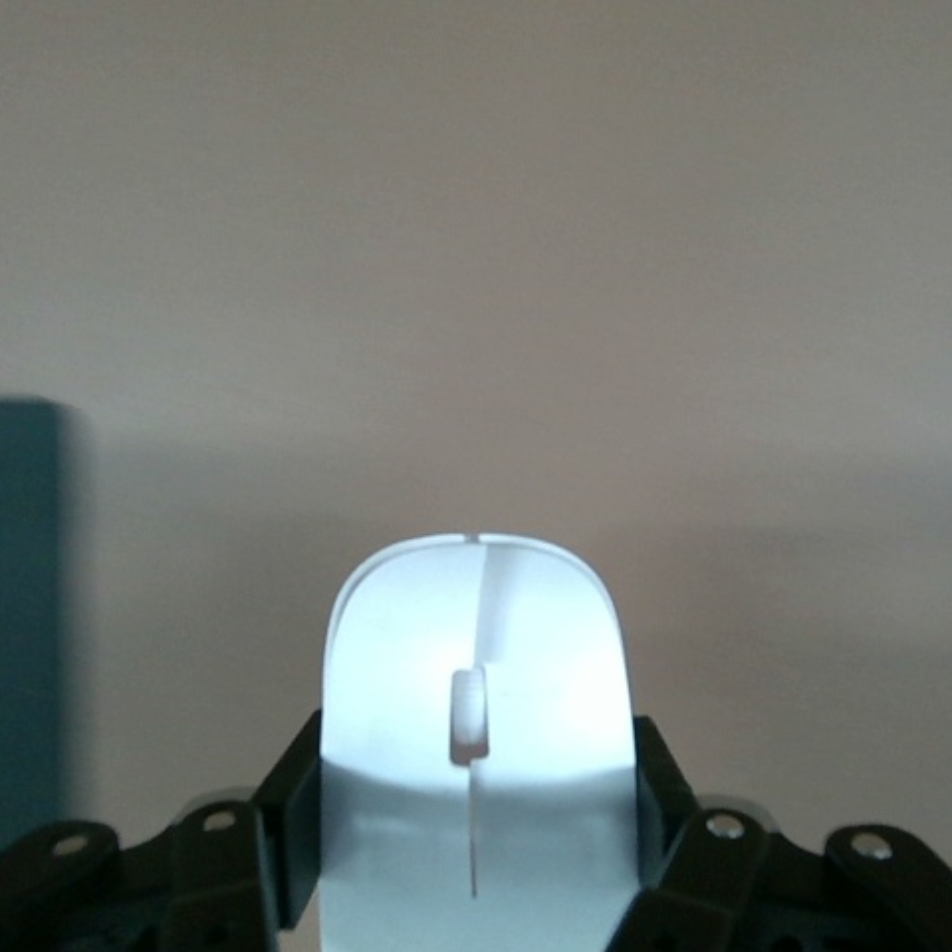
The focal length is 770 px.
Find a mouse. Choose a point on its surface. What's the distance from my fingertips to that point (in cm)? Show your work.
Where the fingertips would meet: pixel (483, 775), depth ~ 16.4 cm
Mouse: pixel (478, 748), depth ~ 12.7 cm
Ahead = object depth - fingertip depth = 12.7 - 16.4 = -3.7 cm
Right of the fingertips ~ 0.2 cm
Down from the fingertips ~ -1.9 cm
Total distance = sqrt(ahead**2 + right**2 + down**2) = sqrt((-3.7)**2 + 0.2**2 + (-1.9)**2) = 4.2 cm
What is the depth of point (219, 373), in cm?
27.0
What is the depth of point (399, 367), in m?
0.267
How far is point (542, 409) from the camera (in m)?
0.265
